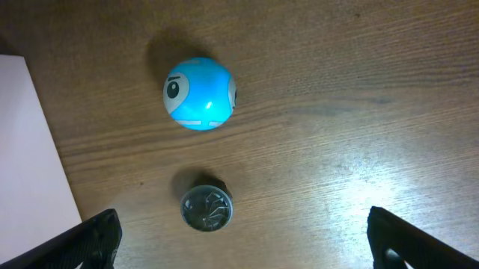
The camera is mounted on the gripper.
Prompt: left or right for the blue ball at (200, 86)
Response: left

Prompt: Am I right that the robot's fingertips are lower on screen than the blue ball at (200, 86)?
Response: yes

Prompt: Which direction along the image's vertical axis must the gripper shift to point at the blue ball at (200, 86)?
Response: up

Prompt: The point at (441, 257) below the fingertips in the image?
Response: yes

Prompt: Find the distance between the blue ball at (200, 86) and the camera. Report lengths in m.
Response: ~0.179 m

